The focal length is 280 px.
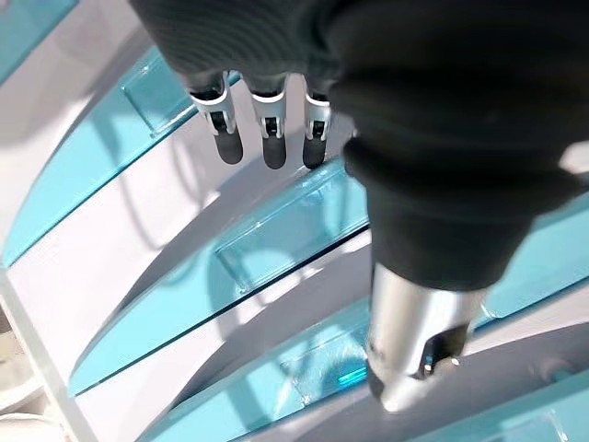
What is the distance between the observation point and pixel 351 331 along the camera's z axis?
0.453 ft

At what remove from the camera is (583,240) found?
0.116 m

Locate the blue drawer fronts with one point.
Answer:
[275,248]

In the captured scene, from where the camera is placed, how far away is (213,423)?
0.523 feet

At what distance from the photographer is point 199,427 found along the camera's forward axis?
0.161 metres
